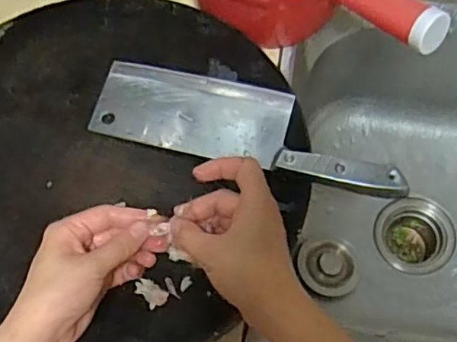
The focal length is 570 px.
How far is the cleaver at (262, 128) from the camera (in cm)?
53.6
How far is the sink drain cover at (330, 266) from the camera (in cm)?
75.0
